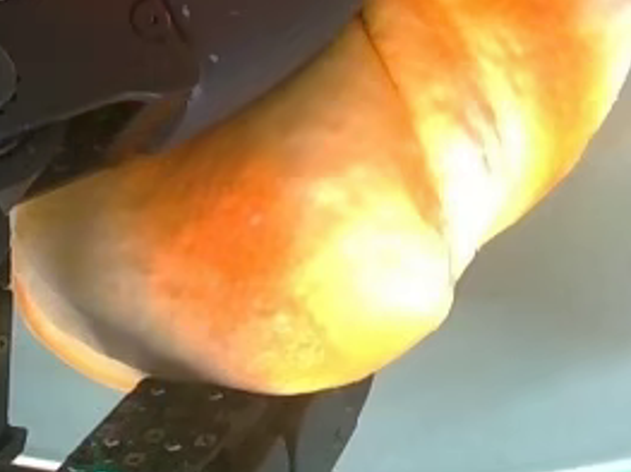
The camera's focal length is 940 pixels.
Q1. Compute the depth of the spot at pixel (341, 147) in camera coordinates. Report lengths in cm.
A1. Approximately 10.7 cm.

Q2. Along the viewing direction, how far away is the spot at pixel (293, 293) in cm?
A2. Approximately 10.7 cm.

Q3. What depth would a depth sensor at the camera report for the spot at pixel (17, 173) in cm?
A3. Approximately 7.9 cm.

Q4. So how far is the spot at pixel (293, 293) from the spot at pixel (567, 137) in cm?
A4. Approximately 4.6 cm.

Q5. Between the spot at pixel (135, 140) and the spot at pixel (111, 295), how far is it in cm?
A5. Approximately 2.7 cm.

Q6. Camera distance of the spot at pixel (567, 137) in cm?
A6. Approximately 12.9 cm.

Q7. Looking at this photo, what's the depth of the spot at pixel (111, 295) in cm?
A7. Approximately 11.2 cm.

